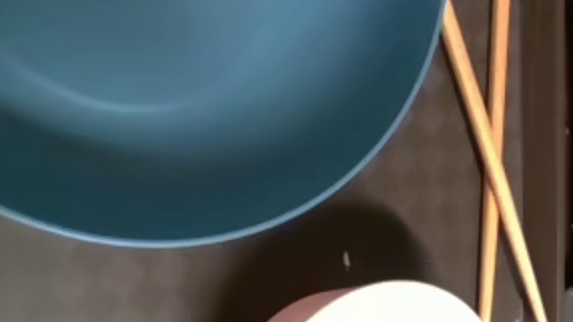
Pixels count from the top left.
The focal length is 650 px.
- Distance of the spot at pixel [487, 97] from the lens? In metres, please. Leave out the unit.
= 0.307
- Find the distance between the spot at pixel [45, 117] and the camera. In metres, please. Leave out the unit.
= 0.215
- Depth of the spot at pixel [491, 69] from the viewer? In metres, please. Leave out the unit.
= 0.305
